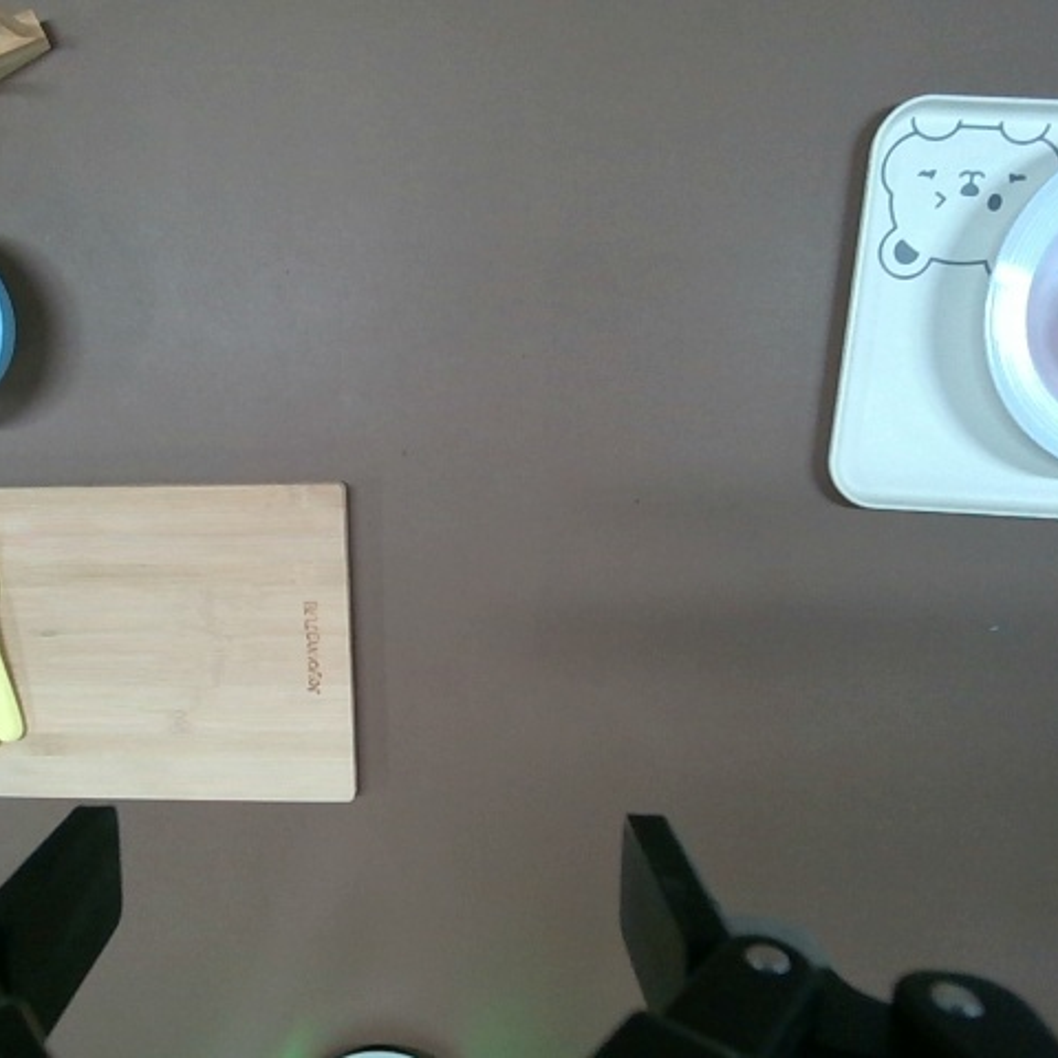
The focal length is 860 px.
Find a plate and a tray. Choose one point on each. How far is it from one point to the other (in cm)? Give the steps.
Plate: pixel (1048, 331), depth ≈ 56.7 cm
Tray: pixel (926, 331), depth ≈ 57.2 cm
Offset across the image ≈ 7.9 cm
Depth offset = 57.2 − 56.7 = 0.5 cm
Distance = √(offset across the image² + depth offset²) = √(7.9² + 0.5²) = 7.9 cm
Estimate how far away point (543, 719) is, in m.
0.633
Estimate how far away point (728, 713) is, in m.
0.627
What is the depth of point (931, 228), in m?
0.560
